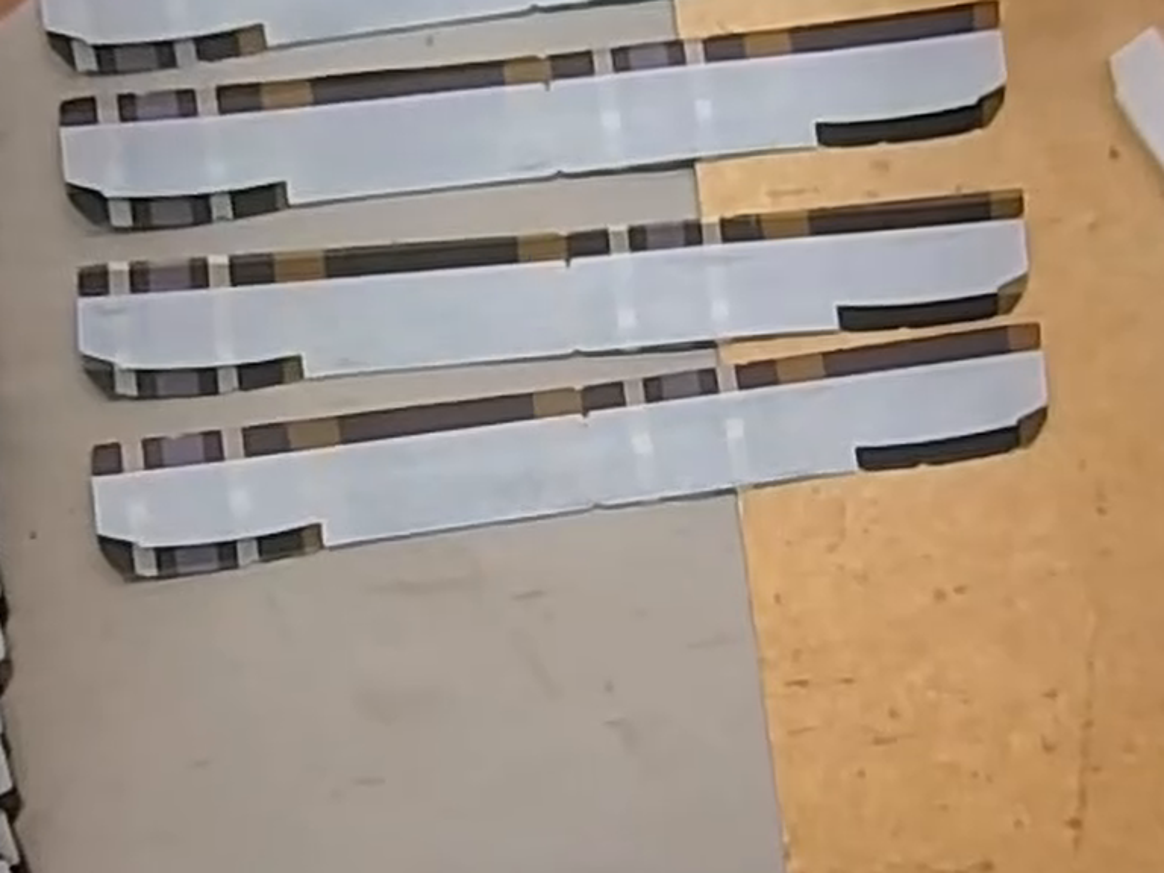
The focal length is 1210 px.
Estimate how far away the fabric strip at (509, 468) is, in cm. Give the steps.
Edges: (95, 516), (1047, 390)
Real size ≈ 26.6 cm
Size in pixels = √((1047 − 95)² + (516 − 390)²) = 960 px
Distance from the camera = focal length × real size / size in pixels = 1210 × 26.6 / 960 = 33.5 cm
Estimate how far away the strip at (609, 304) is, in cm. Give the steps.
Edges: (77, 334), (1028, 256)
Real size ≈ 26.7 cm
Size in pixels = √((1028 − 77)² + (334 − 256)²) = 954 px
Distance from the camera = focal length × real size / size in pixels = 1210 × 26.7 / 954 = 33.9 cm
